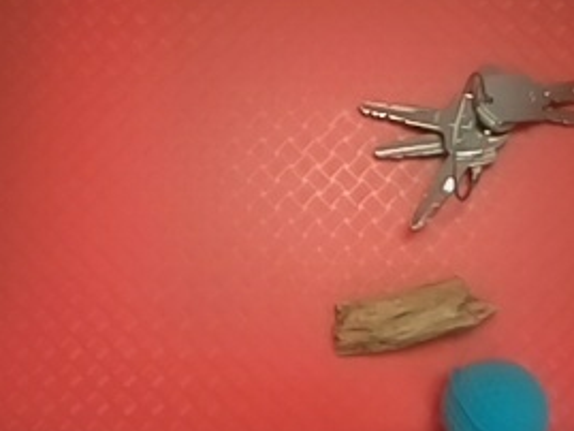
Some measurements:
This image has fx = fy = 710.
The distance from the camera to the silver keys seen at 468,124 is 30.0 centimeters.
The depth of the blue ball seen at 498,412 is 25.0 centimeters.
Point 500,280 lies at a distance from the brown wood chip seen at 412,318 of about 4.1 centimeters.
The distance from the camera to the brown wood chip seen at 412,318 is 28.2 centimeters.
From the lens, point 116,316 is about 29.3 centimeters away.
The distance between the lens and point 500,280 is 28.9 centimeters.
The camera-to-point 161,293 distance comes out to 29.4 centimeters.
